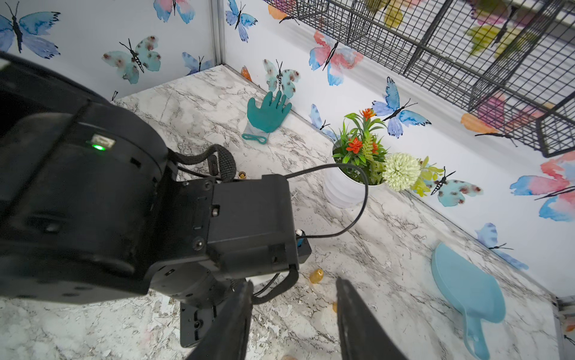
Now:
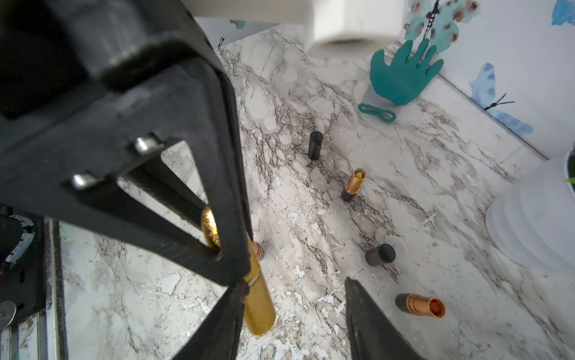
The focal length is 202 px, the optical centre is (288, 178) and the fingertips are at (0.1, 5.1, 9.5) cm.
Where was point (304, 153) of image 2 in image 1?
[206, 172]
